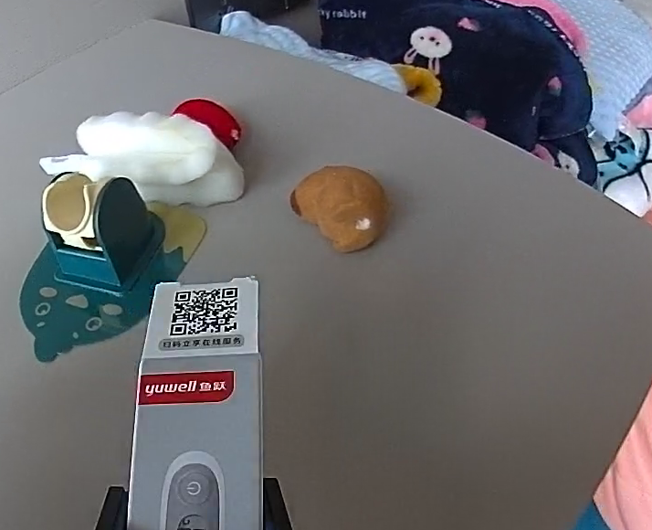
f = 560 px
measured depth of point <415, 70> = 19.0 in
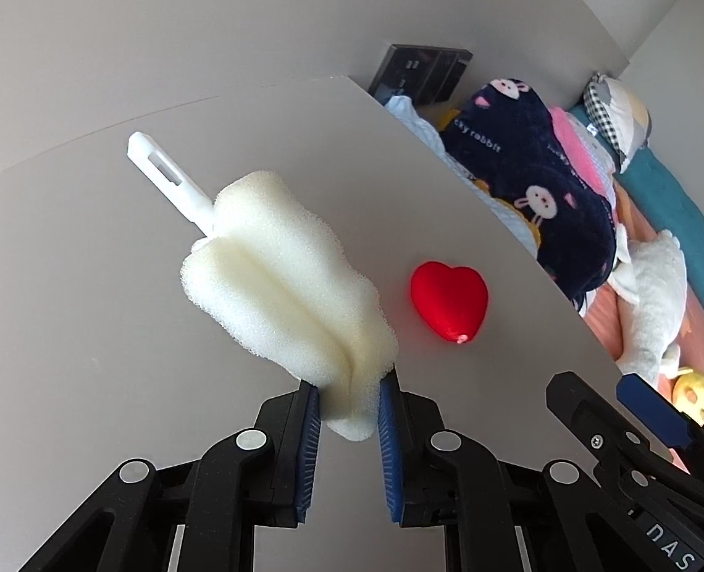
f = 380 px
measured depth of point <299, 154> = 9.4 in
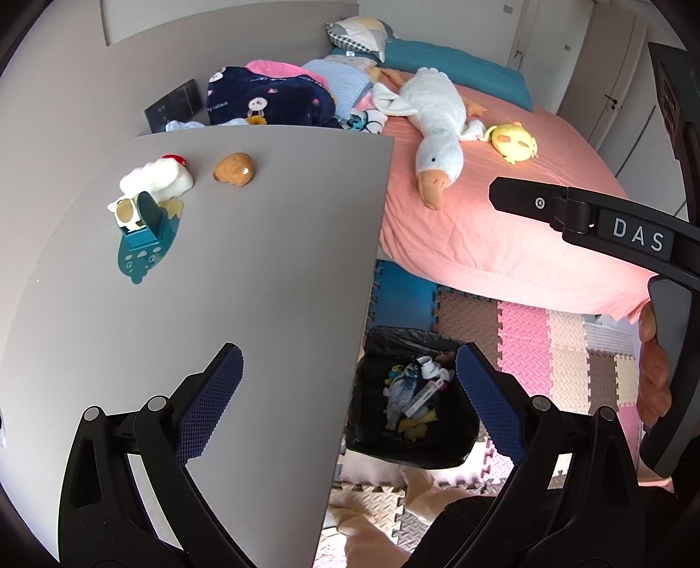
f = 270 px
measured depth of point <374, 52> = 47.3 in
